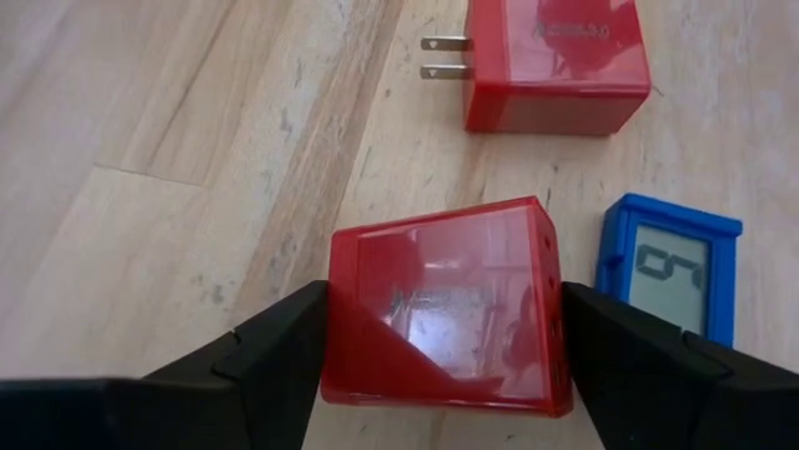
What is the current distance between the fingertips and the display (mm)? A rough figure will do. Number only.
69

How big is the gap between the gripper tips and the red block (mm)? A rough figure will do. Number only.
19

